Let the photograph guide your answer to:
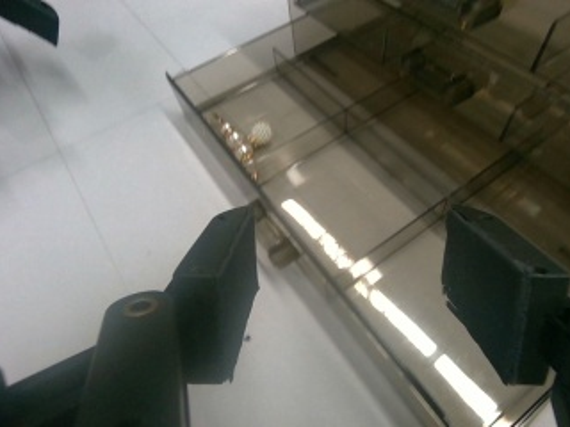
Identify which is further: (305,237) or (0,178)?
(0,178)

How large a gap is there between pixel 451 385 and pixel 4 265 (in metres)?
0.209

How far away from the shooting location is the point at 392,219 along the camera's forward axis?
0.182 metres

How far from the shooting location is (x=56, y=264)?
0.194 m

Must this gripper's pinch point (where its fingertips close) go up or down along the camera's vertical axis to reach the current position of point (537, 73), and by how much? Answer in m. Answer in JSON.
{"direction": "up", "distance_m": 0.054}

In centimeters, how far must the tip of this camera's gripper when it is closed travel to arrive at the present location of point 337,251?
6.7

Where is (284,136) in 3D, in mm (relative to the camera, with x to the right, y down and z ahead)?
(0, -44, 222)

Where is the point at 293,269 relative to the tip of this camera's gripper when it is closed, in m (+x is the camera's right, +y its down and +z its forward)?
(-0.014, 0.019, 0.064)

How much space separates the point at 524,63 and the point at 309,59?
0.151 m

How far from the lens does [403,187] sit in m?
0.191

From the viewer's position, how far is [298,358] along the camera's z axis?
0.503 feet

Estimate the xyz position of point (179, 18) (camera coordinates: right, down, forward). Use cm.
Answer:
(-8.1, -15.0, 30.3)

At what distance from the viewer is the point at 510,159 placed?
0.153 meters

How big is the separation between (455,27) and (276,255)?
0.371 ft

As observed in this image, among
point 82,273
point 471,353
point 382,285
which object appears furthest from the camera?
point 82,273

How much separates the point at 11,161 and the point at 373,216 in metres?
0.210

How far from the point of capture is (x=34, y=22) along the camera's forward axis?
250mm

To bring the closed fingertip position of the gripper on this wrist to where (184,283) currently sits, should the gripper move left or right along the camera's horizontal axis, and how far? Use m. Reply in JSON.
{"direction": "left", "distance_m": 0.035}

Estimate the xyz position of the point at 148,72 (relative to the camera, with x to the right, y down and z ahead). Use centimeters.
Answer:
(-9.2, -9.6, 27.0)

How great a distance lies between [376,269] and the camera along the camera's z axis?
0.556 feet

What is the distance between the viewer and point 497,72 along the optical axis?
13.7 cm

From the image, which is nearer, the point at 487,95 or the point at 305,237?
the point at 487,95

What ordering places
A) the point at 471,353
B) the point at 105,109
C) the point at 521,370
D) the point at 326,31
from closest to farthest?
the point at 521,370, the point at 471,353, the point at 326,31, the point at 105,109

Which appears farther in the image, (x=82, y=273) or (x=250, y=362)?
(x=82, y=273)

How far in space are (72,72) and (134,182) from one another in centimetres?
12.1

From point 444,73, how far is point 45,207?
0.685ft

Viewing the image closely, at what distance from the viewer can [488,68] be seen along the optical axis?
0.458 feet
